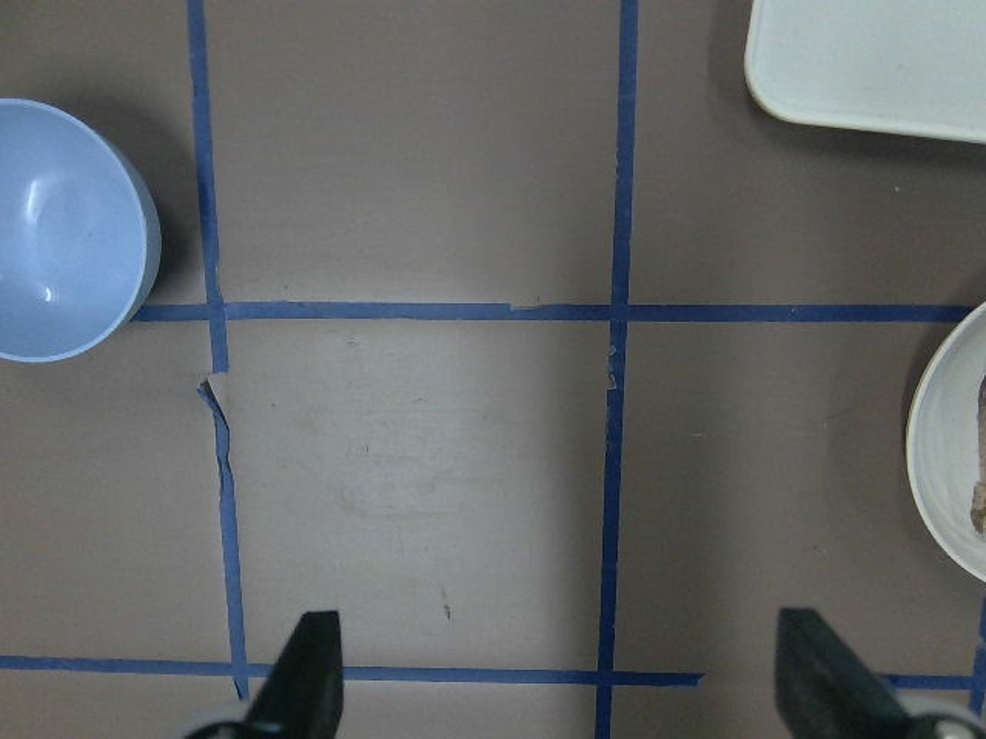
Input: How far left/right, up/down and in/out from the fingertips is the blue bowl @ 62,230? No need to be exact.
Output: left: 11 inches, up: 4 inches, forward: 11 inches
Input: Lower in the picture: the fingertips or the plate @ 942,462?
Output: the fingertips
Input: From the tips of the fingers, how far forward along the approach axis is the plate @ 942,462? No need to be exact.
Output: roughly 10 inches
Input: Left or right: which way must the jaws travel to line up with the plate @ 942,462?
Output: right
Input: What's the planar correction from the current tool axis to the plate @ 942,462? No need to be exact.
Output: right: 10 inches, down: 1 inch
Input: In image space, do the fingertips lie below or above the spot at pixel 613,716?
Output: above
